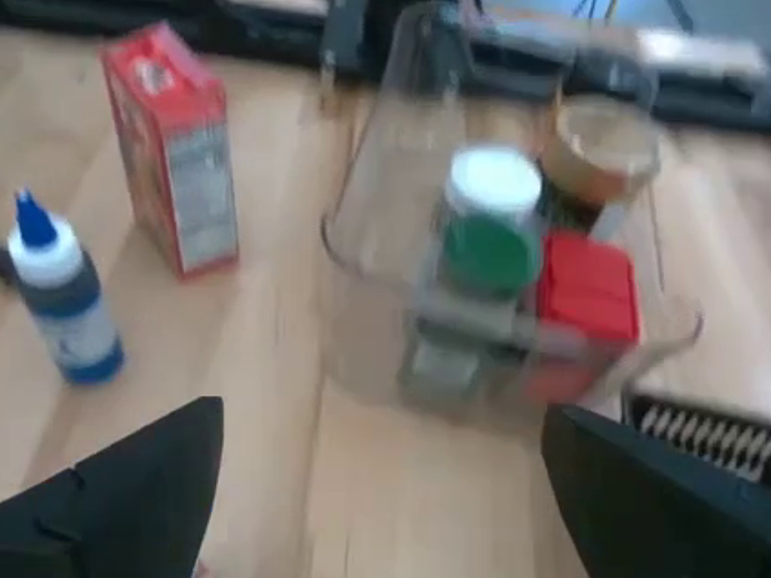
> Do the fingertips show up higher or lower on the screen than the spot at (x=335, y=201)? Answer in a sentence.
In the camera image, the fingertips appear lower than the spot at (x=335, y=201).
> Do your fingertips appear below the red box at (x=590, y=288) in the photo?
Yes.
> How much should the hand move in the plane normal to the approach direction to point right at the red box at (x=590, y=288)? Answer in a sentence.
In the end effector's frame, pointing the fingers straight at the red box at (x=590, y=288) calls for a shift of 0.109 metres right and 0.029 metres down.
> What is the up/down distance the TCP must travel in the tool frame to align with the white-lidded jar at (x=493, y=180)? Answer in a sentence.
For the arm to point straight at the white-lidded jar at (x=493, y=180), its up/down shift in the gripper's own frame is 0.019 metres up.
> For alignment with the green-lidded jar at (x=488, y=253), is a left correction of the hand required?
No.
